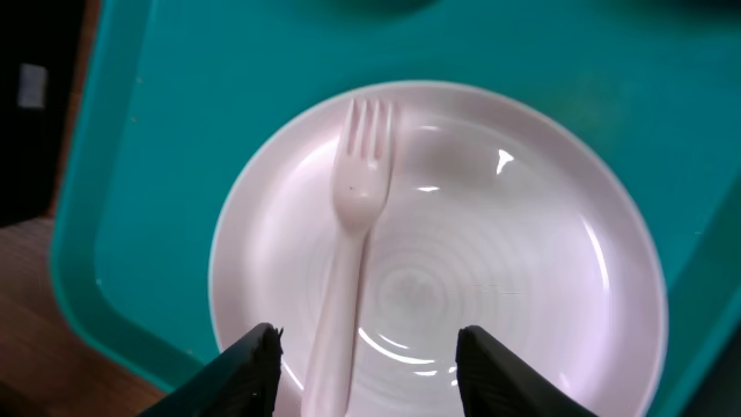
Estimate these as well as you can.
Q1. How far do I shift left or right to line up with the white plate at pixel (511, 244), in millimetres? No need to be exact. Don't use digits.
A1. right fifty-nine millimetres

